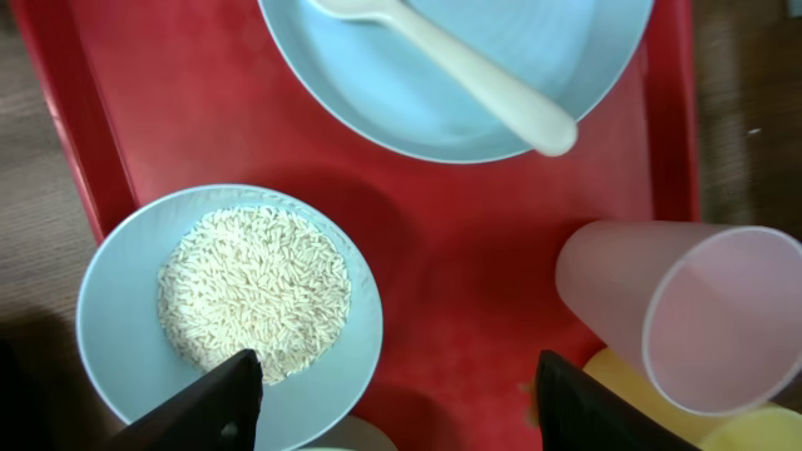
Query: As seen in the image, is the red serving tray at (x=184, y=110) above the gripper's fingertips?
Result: yes
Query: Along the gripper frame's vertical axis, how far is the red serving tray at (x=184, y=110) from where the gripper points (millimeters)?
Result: up 38 millimeters
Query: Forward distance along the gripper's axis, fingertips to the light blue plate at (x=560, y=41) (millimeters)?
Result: about 155 millimeters
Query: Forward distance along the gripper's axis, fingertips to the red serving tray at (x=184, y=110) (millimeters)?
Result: about 124 millimeters
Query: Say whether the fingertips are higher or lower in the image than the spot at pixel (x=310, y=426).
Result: higher
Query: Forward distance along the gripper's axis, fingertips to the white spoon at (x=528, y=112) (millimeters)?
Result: about 118 millimeters
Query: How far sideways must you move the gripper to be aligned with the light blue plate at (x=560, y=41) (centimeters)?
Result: right 8.1 centimeters
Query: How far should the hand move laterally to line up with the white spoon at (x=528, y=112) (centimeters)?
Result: right 5.8 centimeters
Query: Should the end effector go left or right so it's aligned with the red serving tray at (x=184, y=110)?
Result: left
